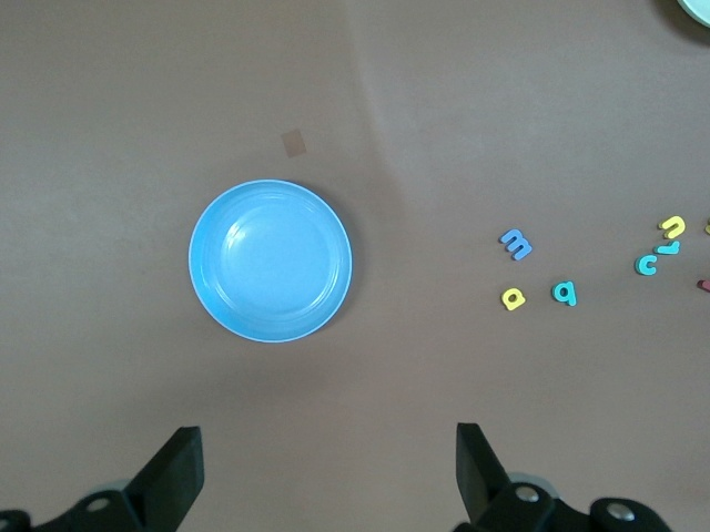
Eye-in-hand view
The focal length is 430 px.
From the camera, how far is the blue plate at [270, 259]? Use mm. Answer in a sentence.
From the viewpoint of this photo, the blue plate at [270, 259] is 536 mm away.

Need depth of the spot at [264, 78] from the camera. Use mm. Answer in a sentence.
Measured from the camera, the spot at [264, 78] is 509 mm away.

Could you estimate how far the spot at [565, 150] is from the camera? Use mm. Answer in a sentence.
The range from the camera to the spot at [565, 150] is 514 mm.

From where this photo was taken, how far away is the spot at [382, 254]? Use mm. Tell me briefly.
The depth of the spot at [382, 254] is 537 mm.

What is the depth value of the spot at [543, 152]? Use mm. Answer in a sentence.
The camera's distance to the spot at [543, 152] comes out to 515 mm.

